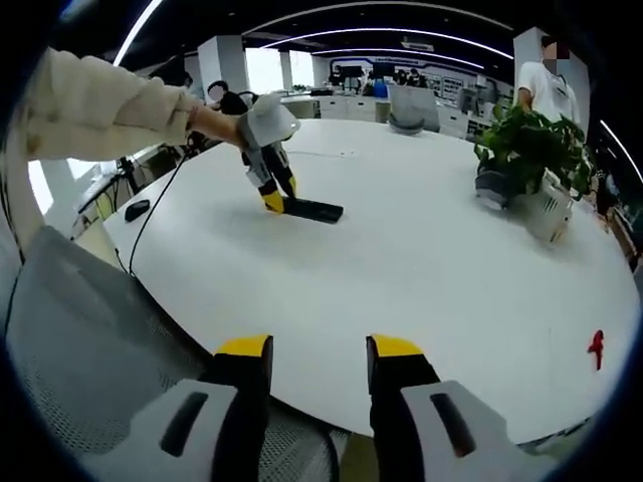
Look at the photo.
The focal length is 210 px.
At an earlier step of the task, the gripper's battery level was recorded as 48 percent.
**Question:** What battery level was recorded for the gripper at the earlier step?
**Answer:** The gripper's battery level was recorded as 48 percent.

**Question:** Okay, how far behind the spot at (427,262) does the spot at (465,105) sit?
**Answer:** 61.8 in

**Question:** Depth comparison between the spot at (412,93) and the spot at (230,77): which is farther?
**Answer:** the spot at (230,77)

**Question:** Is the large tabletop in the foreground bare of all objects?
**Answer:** No, it is not.

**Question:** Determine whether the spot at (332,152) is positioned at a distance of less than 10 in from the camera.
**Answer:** no

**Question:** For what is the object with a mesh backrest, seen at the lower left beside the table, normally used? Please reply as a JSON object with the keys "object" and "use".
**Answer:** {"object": "chair", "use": "sitting"}

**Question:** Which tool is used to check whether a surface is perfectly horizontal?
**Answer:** A spirit level.

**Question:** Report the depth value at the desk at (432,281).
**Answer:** 9.9 in

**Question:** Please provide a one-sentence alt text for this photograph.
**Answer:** A wide-angle view of an office shows a person using a yellow-tipped gripper at a dark, flat object on a white table.

